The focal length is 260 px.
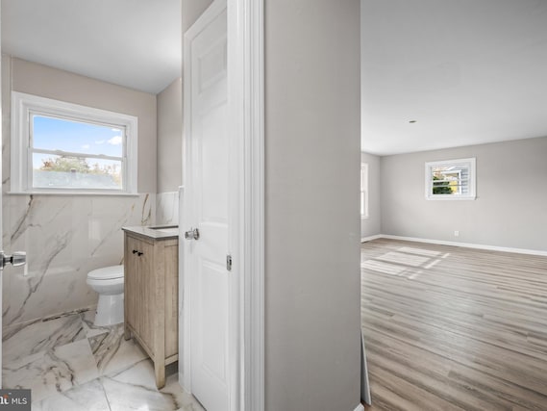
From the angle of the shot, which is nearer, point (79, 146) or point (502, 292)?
point (79, 146)

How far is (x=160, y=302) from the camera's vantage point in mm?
1623

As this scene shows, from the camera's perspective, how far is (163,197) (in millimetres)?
3131

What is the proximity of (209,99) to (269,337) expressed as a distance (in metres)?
1.24

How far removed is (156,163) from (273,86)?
107 inches

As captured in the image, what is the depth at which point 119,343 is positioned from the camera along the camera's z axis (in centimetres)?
211

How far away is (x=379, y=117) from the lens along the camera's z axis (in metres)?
4.41

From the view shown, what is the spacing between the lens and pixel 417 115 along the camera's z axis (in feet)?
13.9

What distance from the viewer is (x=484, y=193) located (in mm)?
6177

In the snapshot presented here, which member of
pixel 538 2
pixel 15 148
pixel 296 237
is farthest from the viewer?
pixel 15 148

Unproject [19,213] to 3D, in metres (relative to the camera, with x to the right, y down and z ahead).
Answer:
(-2.34, 0.07, 2.42)

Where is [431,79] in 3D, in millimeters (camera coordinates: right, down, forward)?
(1806, -1444, 3044)

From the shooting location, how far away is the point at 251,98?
0.93 metres

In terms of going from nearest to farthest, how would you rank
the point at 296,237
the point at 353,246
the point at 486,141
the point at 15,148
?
the point at 296,237
the point at 353,246
the point at 15,148
the point at 486,141

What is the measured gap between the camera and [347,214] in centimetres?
130

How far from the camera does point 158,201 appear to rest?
128 inches

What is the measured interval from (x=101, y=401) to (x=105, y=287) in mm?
1018

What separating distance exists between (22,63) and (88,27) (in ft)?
3.21

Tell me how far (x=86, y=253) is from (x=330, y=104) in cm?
291

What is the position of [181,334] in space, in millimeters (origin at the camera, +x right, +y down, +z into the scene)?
(-578, 806, 1653)

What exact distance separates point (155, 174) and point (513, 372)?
3739 millimetres

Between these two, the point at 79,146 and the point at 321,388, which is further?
the point at 79,146
